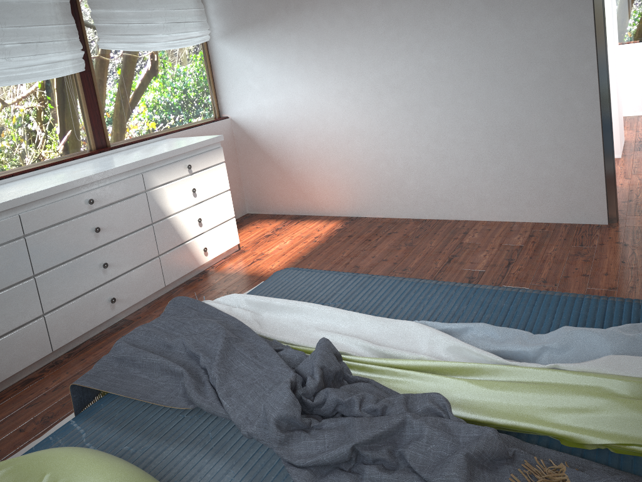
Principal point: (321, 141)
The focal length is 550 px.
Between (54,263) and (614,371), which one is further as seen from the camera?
(54,263)

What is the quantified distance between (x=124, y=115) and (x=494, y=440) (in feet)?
11.6

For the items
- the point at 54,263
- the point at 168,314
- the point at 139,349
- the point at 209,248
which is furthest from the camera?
the point at 209,248

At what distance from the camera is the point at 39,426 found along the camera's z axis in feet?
7.53

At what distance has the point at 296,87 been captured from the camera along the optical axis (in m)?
4.52

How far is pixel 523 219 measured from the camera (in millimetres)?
3803

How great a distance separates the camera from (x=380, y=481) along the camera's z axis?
122cm

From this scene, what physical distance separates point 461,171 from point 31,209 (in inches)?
108

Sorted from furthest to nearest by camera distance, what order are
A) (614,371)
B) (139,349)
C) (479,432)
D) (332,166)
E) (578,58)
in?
1. (332,166)
2. (578,58)
3. (139,349)
4. (614,371)
5. (479,432)

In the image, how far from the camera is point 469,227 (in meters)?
3.86

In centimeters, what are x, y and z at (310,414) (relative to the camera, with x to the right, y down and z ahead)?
(-3, 72, 145)

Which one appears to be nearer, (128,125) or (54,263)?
(54,263)

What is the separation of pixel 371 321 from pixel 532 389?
64 cm

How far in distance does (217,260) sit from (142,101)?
1.38 metres

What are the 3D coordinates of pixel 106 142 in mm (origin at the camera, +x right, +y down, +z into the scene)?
(-1559, 8, 3971)

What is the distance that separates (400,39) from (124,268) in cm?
241

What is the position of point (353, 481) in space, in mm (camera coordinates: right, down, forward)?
(73, 771, 1244)

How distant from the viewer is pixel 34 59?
3.42 meters

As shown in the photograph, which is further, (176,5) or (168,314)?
(176,5)

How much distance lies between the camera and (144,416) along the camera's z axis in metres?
1.75

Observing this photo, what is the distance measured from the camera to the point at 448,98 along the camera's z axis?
3892 millimetres

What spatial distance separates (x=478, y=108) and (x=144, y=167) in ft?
7.40

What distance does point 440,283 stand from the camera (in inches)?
93.7
